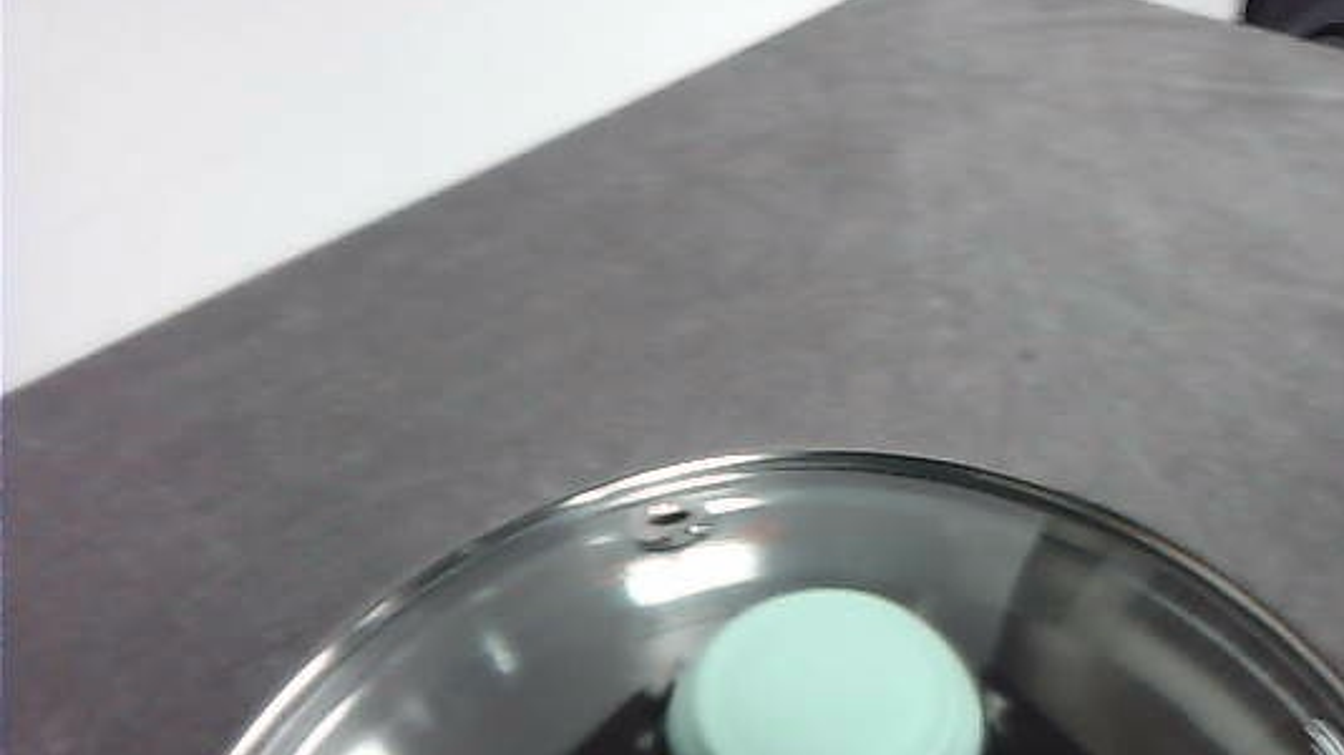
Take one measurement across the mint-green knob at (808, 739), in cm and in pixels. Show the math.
Physical size ≈ 2.8 cm
Endpoints: (670, 739), (980, 739)
Size in pixels = 980 - 670 = 310 px
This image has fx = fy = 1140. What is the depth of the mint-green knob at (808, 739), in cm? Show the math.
Distance from the camera = focal length · physical size / size in pixels = 1140 · 2.8 / 310 = 10.3 cm
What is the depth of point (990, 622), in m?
0.178
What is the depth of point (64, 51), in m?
0.404
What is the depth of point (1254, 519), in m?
0.390
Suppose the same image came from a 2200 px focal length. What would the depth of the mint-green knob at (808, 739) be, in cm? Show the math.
Distance from the camera = focal length · physical size / size in pixels = 2200 · 2.8 / 310 = 19.9 cm
